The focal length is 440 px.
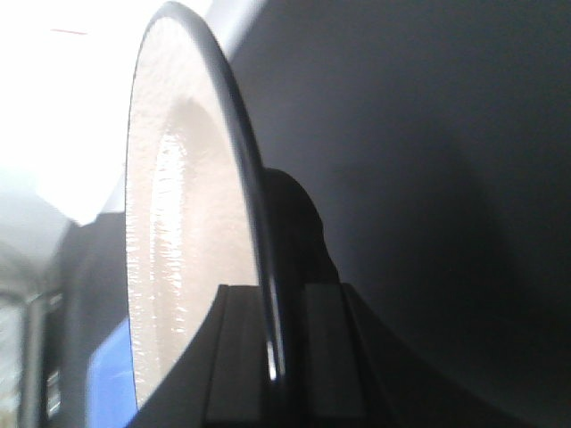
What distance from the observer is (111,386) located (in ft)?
1.896

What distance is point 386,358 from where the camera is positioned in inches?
3.11

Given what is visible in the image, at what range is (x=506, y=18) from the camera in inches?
7.92

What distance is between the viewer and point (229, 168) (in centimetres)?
17.7

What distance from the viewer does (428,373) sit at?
0.244 ft

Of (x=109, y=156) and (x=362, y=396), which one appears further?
(x=109, y=156)

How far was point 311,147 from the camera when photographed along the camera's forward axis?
1.019 ft

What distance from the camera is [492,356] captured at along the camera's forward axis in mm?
191

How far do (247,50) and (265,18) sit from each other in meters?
0.035

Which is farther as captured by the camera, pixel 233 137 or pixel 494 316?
pixel 494 316

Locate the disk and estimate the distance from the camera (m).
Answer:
(179, 224), 0.224 m

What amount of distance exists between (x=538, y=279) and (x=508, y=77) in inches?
3.49

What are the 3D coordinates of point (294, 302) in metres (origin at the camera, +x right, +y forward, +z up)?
(0.002, 0.095, -0.022)

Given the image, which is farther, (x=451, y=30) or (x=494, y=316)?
(x=451, y=30)

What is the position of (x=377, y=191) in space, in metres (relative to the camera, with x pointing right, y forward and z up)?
(0.054, 0.255, 0.005)

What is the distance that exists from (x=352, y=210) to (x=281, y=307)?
0.184 meters

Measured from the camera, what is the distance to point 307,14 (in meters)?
0.341

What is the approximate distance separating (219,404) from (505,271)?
6.19 inches
